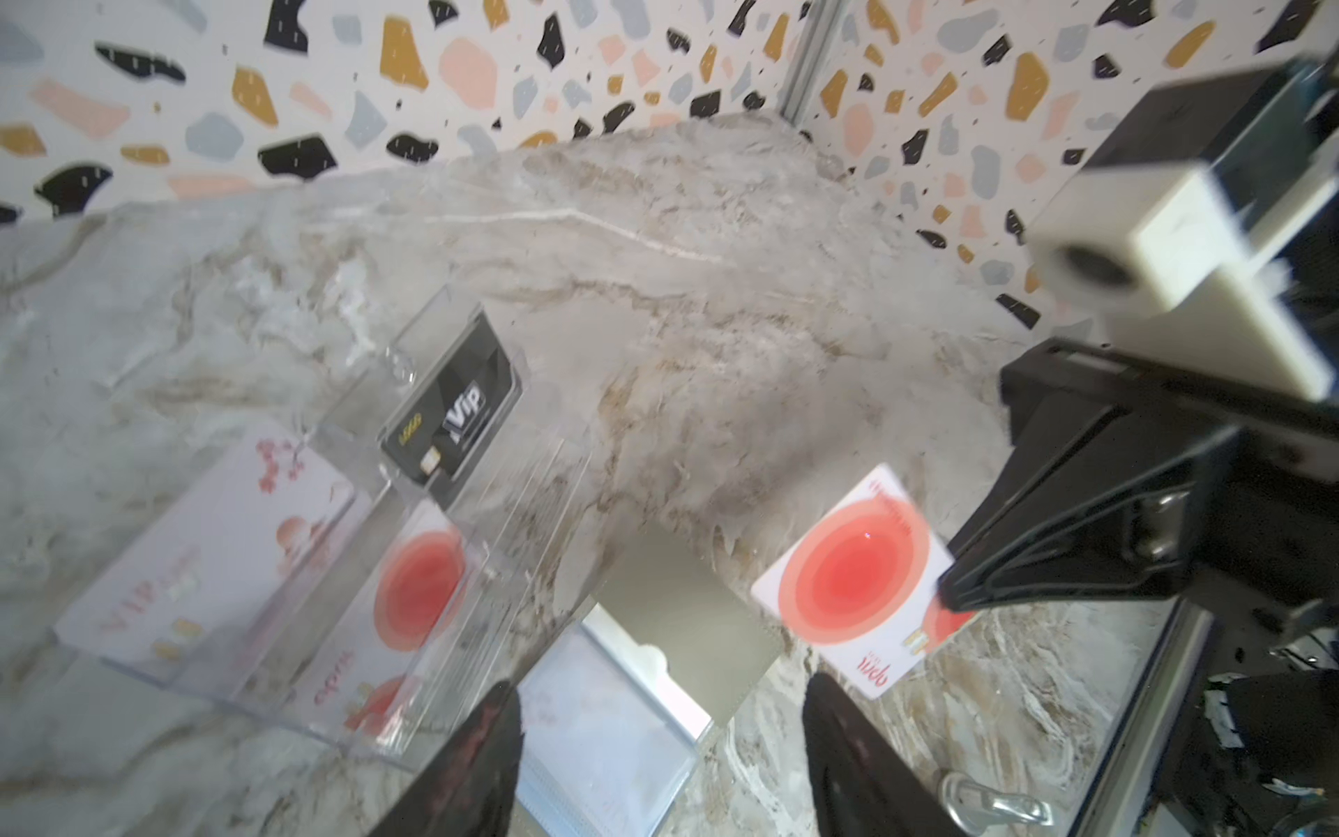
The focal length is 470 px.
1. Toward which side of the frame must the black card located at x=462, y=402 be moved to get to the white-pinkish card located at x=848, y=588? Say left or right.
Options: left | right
right
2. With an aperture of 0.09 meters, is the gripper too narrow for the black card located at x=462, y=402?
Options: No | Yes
No
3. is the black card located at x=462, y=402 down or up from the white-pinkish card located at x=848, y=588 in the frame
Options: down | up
up
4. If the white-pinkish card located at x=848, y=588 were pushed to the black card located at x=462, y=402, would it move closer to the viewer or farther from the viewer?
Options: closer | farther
farther
